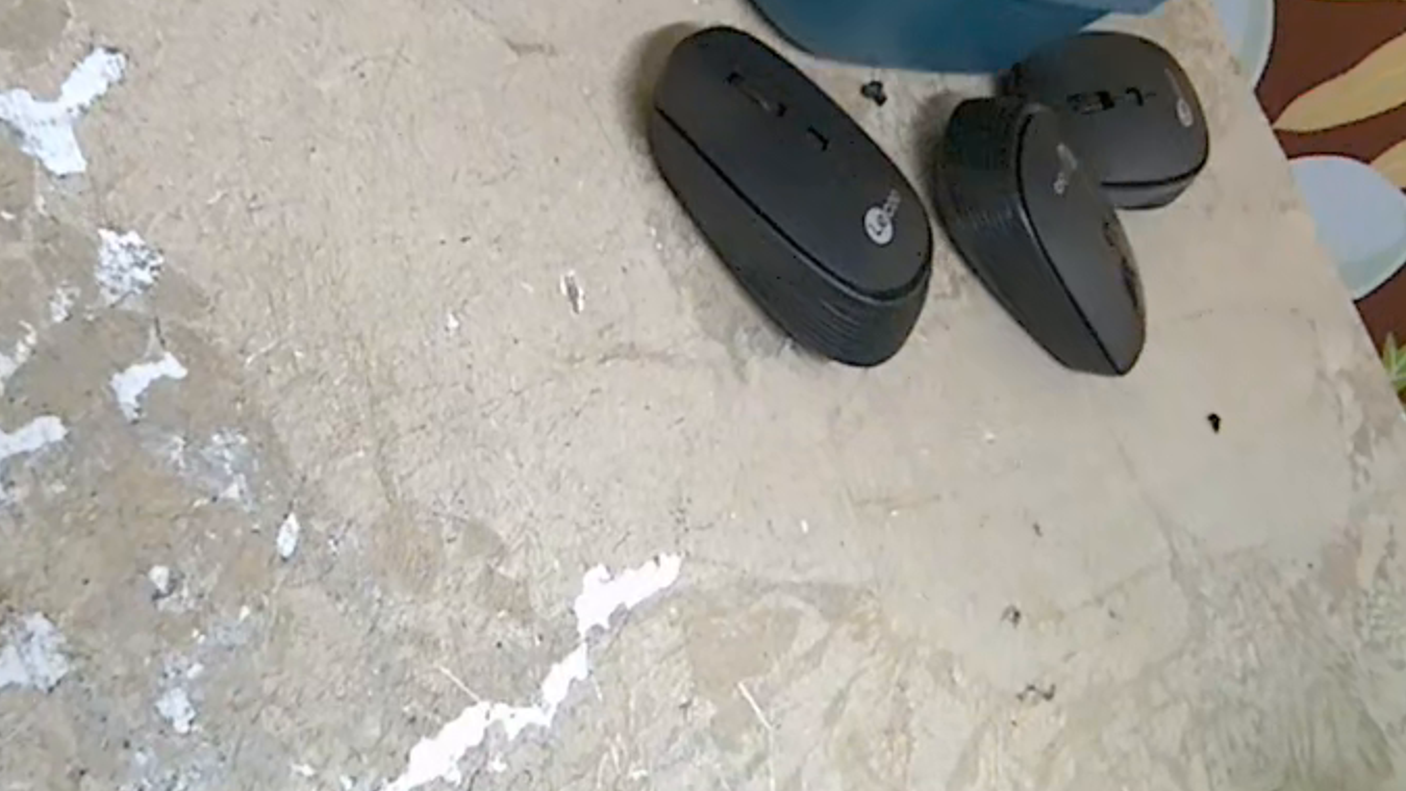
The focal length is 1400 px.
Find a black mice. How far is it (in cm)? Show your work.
Pixel: (794, 188)
Opposite edges: (669, 57), (910, 327)
Size in the image = sqrt((910 - 669)**2 + (327 - 57)**2) = 362 px
Real size ~ 9.2 cm
Depth = focal length * real size / size in the image = 1400 * 9.2 / 362 = 35.6 cm
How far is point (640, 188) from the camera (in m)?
0.367
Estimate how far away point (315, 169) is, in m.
0.308
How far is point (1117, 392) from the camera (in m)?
0.474
